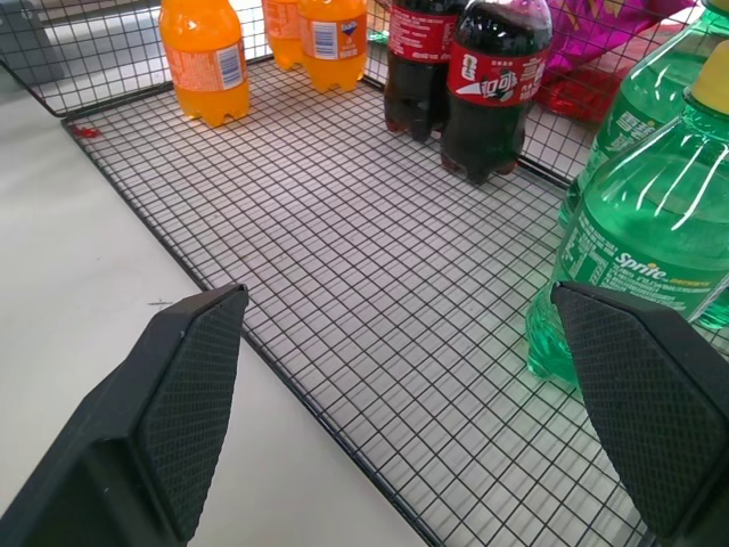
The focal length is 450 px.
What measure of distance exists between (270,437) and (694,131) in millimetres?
202

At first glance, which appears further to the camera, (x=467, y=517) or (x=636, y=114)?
(x=636, y=114)

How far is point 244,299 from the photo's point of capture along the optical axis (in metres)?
0.097

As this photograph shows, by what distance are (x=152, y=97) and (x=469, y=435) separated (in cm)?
40.4

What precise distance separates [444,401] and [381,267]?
94mm

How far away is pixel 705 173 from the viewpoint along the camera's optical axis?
5.65 inches

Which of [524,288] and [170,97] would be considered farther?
[170,97]

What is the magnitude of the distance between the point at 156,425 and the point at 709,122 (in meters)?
0.172

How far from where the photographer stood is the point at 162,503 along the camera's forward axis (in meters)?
0.062

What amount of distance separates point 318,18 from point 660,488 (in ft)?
1.349

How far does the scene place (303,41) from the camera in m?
0.405

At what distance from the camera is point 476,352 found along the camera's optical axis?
24.5 centimetres

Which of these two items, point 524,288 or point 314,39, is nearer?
point 524,288

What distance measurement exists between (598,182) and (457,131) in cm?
15.3

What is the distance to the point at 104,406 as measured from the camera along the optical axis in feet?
0.194

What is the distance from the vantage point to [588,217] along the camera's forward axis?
17.4 centimetres

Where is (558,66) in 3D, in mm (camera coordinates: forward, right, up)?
(404, 179, 185)

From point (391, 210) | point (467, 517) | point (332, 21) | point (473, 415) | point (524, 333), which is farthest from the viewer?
point (332, 21)

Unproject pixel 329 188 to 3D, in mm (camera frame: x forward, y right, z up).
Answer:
(333, -22, 61)

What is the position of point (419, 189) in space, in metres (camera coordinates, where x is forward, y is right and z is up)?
(0.336, 0.044, 0.061)

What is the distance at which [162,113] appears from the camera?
0.400 m

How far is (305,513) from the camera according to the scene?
0.186 meters

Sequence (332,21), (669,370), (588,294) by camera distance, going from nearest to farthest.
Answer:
(669,370)
(588,294)
(332,21)
